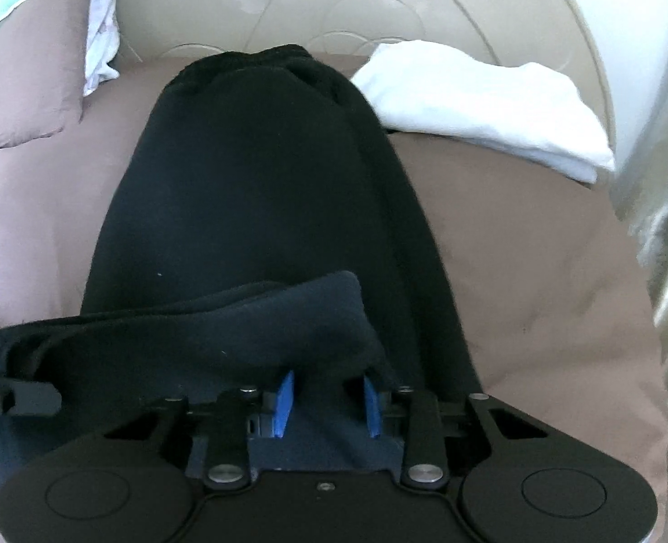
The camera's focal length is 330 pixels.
- closer one? the spot at pixel (281, 267) / the spot at pixel (428, 438)
[1] the spot at pixel (281, 267) [2] the spot at pixel (428, 438)
- 2
- Please report the distance between the lens and the spot at pixel (76, 304).
[1] 21 cm [2] 5 cm [3] 10 cm [4] 2 cm
- 1
- For this photo, is the spot at pixel (431, 458) or the spot at pixel (229, 149) closer to the camera?
[1] the spot at pixel (431, 458) [2] the spot at pixel (229, 149)
- 1
- From where this photo was taken, how far away is the spot at pixel (252, 204)?
[1] 19 cm [2] 36 cm [3] 10 cm [4] 5 cm
- 1
- How much distance separates the camera from the spot at pixel (241, 217)?
[1] 72 cm [2] 19 cm [3] 37 cm
- 2
- What is the direct line distance between the spot at pixel (281, 267) and the spot at pixel (76, 304)?
[1] 19 cm [2] 9 cm
- 1
